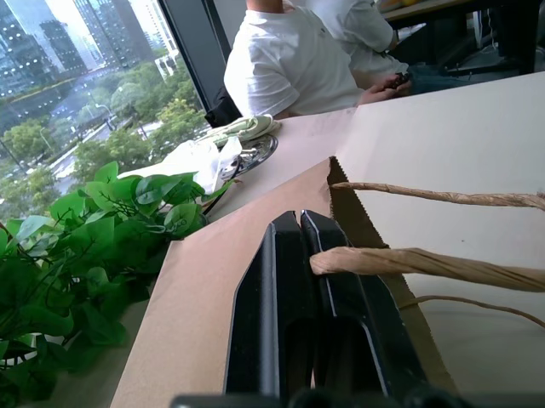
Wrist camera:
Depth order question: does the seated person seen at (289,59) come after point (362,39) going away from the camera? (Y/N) N
